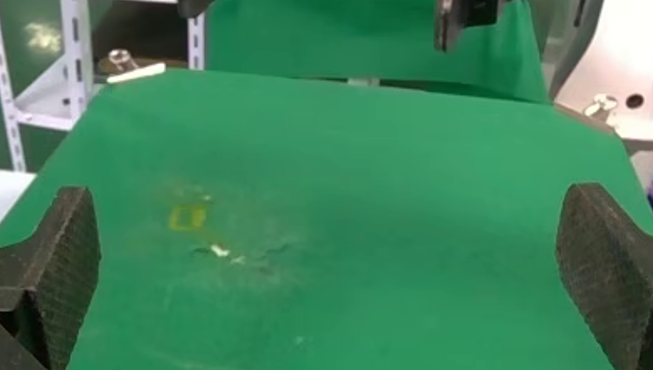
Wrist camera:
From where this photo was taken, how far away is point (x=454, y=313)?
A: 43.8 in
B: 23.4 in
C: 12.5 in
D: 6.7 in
B
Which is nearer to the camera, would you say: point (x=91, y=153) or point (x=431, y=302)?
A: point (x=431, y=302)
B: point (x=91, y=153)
A
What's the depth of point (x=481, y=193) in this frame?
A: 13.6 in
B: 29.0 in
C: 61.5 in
B
